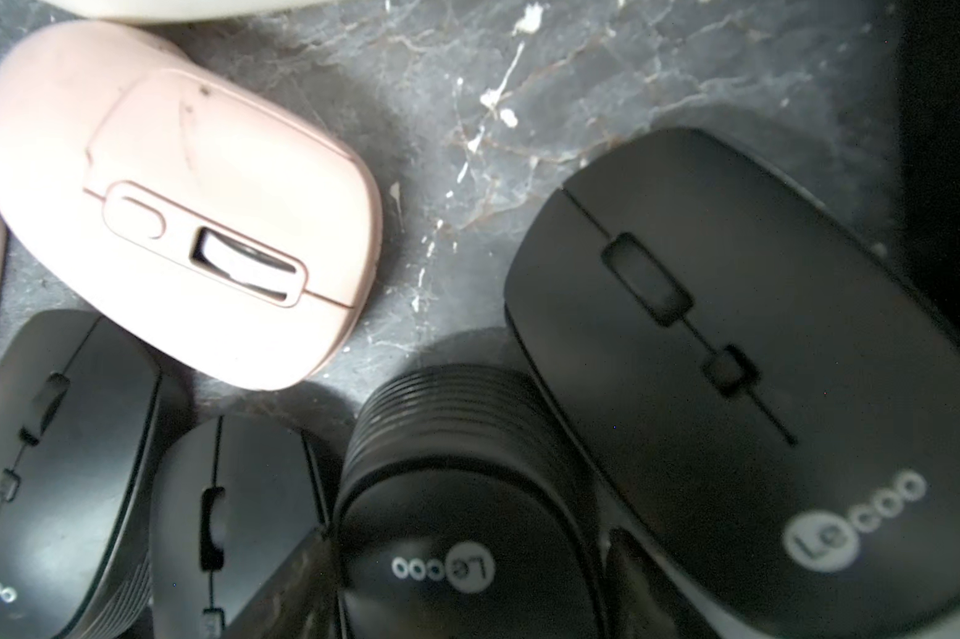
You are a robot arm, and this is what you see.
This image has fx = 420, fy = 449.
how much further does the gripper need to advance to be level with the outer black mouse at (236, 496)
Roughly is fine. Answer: 1 cm.
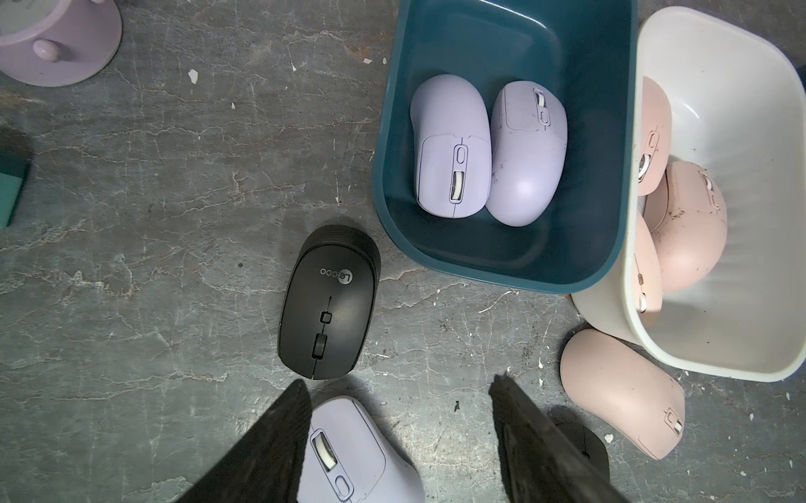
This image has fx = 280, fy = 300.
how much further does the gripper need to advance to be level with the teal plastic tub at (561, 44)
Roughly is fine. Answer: 24 cm.
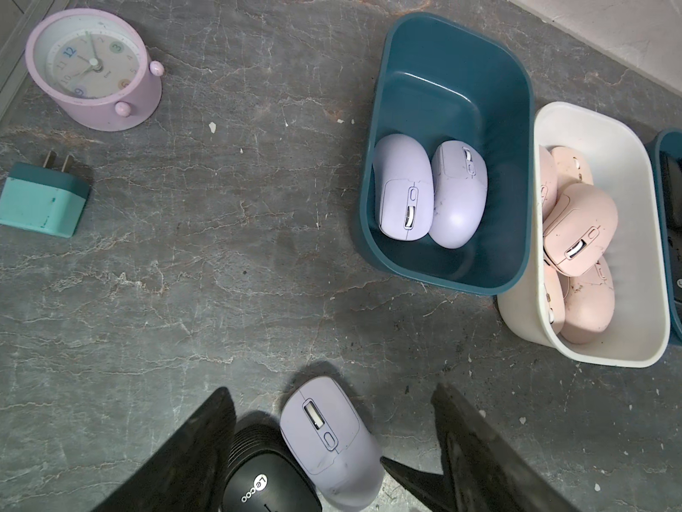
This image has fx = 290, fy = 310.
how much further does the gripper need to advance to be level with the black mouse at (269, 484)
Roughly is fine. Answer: 5 cm.
